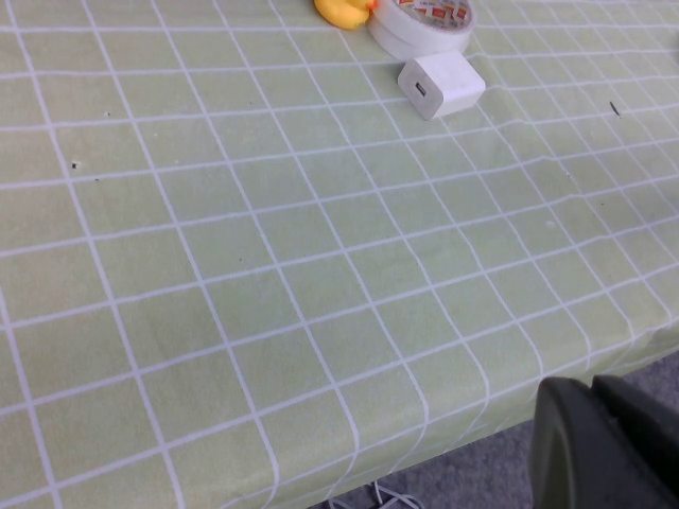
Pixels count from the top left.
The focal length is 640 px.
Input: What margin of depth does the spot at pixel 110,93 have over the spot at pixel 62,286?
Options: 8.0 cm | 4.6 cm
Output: 8.0 cm
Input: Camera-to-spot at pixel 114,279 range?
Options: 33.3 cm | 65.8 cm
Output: 33.3 cm
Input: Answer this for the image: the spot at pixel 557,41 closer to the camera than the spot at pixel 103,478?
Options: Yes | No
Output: No
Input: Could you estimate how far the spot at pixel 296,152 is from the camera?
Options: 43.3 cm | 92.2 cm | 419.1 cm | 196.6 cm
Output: 43.3 cm
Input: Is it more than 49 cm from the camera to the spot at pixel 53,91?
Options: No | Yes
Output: No
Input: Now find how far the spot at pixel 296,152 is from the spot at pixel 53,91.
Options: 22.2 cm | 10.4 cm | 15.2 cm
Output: 15.2 cm
